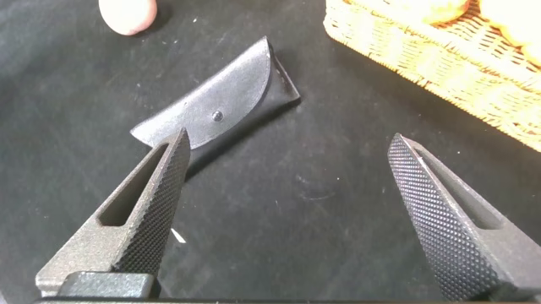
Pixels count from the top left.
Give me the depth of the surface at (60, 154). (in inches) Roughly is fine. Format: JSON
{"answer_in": 13}
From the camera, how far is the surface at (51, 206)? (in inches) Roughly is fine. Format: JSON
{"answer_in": 13}
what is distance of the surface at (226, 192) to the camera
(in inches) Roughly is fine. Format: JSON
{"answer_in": 11}
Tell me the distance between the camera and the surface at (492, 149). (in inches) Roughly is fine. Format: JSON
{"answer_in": 9}
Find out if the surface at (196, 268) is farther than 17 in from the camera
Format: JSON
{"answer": false}
